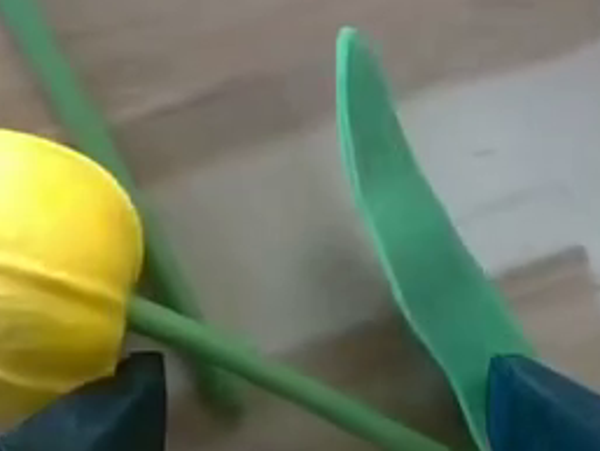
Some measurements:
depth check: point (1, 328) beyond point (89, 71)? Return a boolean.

False

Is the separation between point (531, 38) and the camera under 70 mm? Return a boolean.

False

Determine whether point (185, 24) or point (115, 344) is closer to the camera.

point (115, 344)

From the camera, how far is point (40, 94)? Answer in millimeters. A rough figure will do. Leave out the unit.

113

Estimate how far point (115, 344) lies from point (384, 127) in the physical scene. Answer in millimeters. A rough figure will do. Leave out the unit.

53

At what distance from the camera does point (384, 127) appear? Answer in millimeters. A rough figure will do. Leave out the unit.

118

